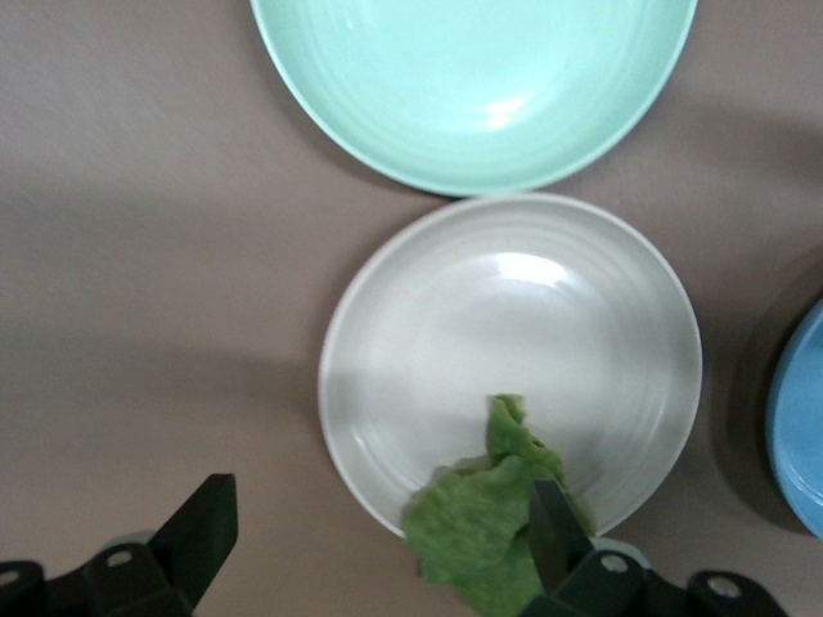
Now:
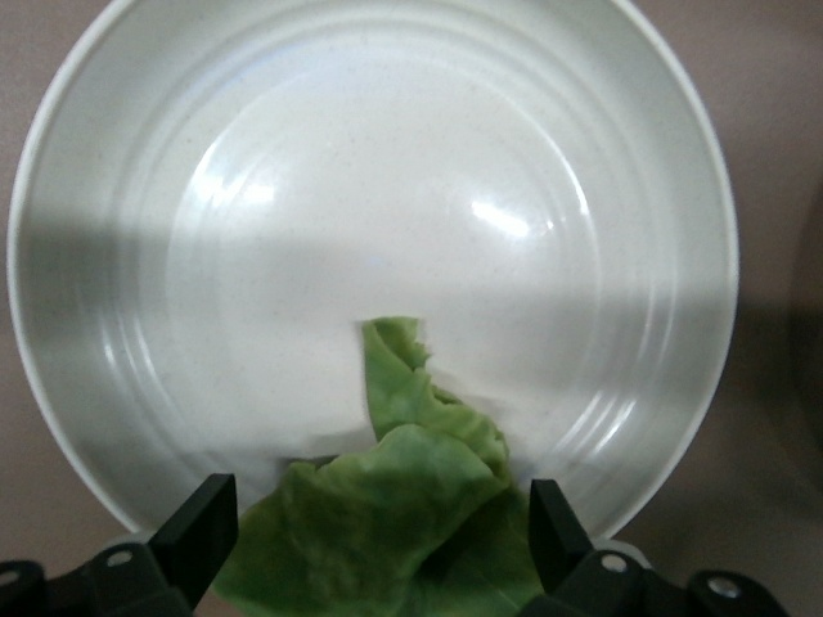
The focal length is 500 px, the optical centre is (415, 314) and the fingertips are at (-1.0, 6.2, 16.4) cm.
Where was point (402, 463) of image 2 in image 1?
[510, 477]
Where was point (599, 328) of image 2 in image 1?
[621, 405]
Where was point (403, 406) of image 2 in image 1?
[511, 445]
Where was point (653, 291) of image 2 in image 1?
[654, 387]
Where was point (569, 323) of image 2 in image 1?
[604, 400]
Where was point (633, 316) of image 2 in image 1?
[641, 401]
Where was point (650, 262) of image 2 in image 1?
[653, 370]
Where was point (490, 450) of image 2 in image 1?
[558, 471]
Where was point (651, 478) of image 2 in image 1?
[648, 488]
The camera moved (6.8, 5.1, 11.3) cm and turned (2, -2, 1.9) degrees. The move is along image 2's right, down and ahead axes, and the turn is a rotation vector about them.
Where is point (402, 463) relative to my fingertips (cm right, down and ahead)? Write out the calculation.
In image 1: (510, 477)
Lens distortion: small
Corrected for the turn = (510, 477) rotated by (-2, 2, -1.9) degrees = (535, 494)
Parallax in x = 535 - 402 = 133 px
Pixels from centre = 535 - 415 = 120 px
Depth = (focal length × move right - pixels from centre × move ahead) / parallax = (500 × 6.8 - 120 × 11.3) / 133 = (3400 - 1356) / 133 = 2044 / 133 = 15.4 cm
Right of the camera = (x - centre x) × depth / focal length = (402 - 415) × 15.4 / 500 = -0.4 cm
Down from the camera = (y - centre y) × depth / focal length = (463 - 314) × 15.4 / 500 = 4.6 cm
From the fingertips = (right, down, depth) - fingertips = (-0.4, 4.6, 15.4) - (-1.0, 6.2, 16.4) = (0.6, -1.6, -1.0) cm
Between the fingers? maybe
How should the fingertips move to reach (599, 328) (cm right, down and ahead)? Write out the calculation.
In image 1: (621, 405)
Lens distortion: small
Corrected for the turn = (621, 405) rotated by (-2, 2, -1.9) degrees = (647, 417)
Parallax in y = 417 - 328 = 89 px
Pixels from centre = 417 - 314 = 103 px
Depth = (focal length × move down - pixels from centre × move ahead) / parallax = (500 × 5.1 - 103 × 11.3) / 89 = (2550 - 1163.9) / 89 = 1386.1 / 89 = 15.6 cm
Right of the camera = (x - centre x) × depth / focal length = (599 - 415) × 15.6 / 500 = 5.7 cm
Down from the camera = (y - centre y) × depth / focal length = (328 - 314) × 15.6 / 500 = 0.4 cm
From the fingertips = (right, down, depth) - fingertips = (5.7, 0.4, 15.6) - (-1.0, 6.2, 16.4) = (6.7, -5.8, -0.8) cm
Between the fingers? no
